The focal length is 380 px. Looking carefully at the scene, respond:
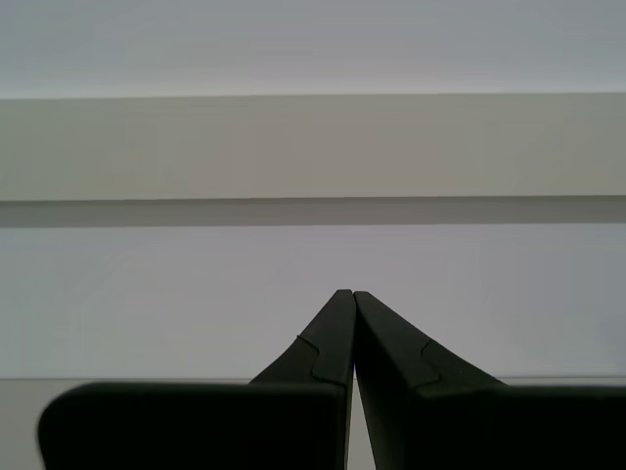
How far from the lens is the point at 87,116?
41.7 cm

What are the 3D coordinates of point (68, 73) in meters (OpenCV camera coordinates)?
(-0.290, -0.189, 0.434)

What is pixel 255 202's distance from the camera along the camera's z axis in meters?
0.483

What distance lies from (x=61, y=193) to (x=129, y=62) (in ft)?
0.581

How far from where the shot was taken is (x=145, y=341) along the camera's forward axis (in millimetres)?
539

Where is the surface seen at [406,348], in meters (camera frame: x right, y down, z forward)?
(0.016, 0.020, 0.070)

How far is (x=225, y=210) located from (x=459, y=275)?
320mm

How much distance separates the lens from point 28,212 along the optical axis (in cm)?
49.2

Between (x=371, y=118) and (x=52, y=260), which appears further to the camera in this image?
(x=52, y=260)

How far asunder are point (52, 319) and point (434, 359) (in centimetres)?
62.2

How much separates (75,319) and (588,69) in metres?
0.723

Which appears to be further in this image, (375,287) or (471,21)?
(375,287)

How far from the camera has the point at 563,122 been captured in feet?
1.366

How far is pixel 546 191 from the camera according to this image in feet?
1.464

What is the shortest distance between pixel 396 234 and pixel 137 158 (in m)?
0.327

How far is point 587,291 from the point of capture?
0.507 meters

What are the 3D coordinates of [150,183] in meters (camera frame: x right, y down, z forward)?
(-0.200, -0.063, 0.447)

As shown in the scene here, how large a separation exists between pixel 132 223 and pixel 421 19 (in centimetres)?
42.7

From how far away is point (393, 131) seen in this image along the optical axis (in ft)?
1.384

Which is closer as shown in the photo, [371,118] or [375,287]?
[371,118]

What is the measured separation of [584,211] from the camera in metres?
0.479
